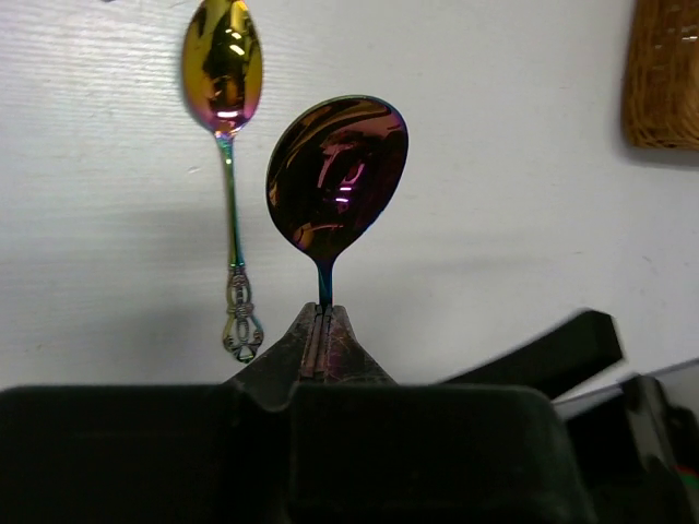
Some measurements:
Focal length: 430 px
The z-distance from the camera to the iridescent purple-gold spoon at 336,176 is 4.8 inches.
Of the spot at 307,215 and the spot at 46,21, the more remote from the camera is the spot at 46,21.
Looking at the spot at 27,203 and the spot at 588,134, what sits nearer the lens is the spot at 27,203.
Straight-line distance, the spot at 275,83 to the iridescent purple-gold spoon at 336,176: 6.1 inches.
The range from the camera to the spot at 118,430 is 1.3 inches.
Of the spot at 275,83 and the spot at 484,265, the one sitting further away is the spot at 484,265.
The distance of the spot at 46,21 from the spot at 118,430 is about 9.5 inches.
